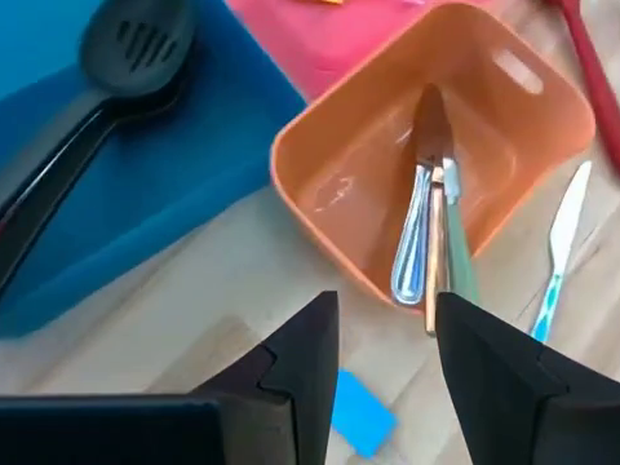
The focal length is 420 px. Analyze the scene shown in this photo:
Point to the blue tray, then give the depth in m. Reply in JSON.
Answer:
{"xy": [204, 154], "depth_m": 0.331}

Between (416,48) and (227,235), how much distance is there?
7.65 inches

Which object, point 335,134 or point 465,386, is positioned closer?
point 465,386

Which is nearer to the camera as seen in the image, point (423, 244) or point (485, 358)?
point (485, 358)

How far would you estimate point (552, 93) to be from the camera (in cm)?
28.2

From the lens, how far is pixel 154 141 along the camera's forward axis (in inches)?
13.06

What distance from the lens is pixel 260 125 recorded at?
0.338 meters

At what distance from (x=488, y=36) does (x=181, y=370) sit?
0.315 m

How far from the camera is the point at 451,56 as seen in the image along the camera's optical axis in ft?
1.006

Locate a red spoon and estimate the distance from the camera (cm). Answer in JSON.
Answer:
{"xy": [596, 84], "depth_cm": 35.8}

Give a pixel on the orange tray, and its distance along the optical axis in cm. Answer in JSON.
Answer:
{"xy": [320, 142], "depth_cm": 29.9}

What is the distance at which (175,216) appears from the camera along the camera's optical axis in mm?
267

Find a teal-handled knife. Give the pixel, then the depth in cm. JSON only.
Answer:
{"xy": [558, 252], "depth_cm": 32.7}

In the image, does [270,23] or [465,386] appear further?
[270,23]

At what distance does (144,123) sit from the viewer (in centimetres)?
33.2

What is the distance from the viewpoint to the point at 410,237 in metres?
0.254

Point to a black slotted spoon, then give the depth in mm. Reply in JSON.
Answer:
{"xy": [128, 58], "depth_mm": 310}

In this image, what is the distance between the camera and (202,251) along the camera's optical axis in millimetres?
312

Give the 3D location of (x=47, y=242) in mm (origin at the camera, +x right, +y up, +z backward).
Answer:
(-182, -7, -308)

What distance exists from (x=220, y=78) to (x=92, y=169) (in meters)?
0.120

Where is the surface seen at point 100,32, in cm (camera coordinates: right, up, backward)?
(-14.9, 14.3, -31.4)

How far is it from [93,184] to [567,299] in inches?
14.79
